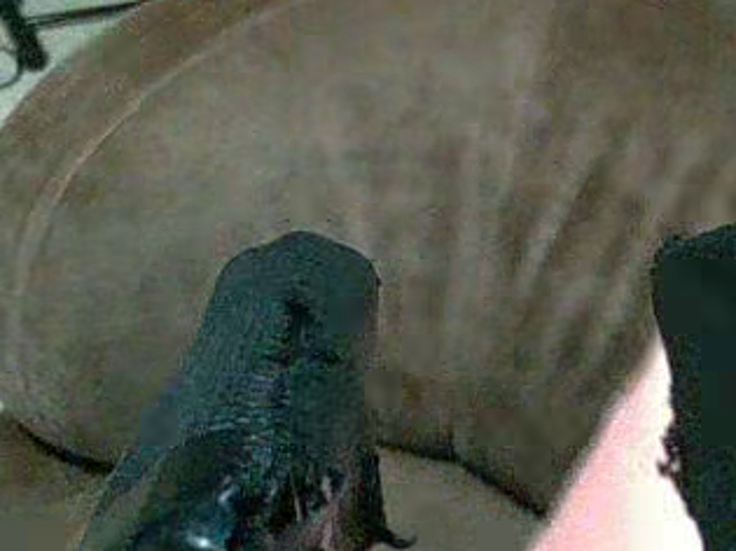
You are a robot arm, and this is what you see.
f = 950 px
Quick check: how far is the surface at x=311, y=328 from the surface at x=466, y=391? Roughly is fine. Answer: 0.55 m
depth of the surface at x=255, y=173
Roughly is fine. Answer: 0.55 m
Not the pixel distance, the real one: how far is the surface at x=503, y=47 from the surface at x=466, y=286? Roughly is fine. Answer: 0.15 m
What's the length of the vector from the surface at x=657, y=40 to the surface at x=613, y=323? Roughly is fine. Answer: 0.16 m
Depth check: is the surface at x=503, y=47 in front of the surface at x=311, y=328 from the camera's point of view? (Y/N) Answer: N
